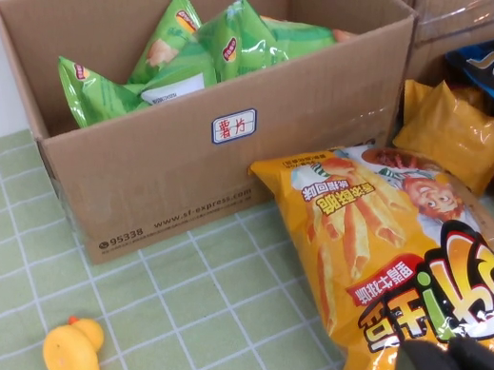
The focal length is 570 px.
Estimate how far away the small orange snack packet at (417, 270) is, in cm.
39.1
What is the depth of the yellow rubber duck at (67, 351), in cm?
44.3
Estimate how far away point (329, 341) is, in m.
0.452
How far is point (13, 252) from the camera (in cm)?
53.1
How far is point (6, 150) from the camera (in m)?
0.622
